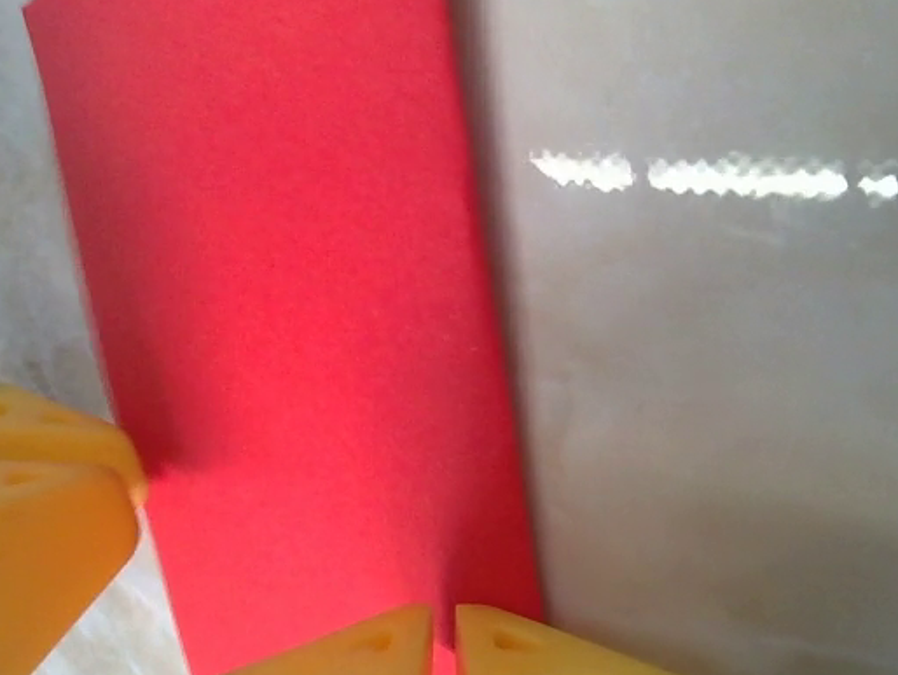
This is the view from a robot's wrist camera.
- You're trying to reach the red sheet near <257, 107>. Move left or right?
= left
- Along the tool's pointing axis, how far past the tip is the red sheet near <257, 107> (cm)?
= 2.8
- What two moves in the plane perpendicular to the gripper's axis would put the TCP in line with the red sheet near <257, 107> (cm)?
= left 2.5; up 6.5
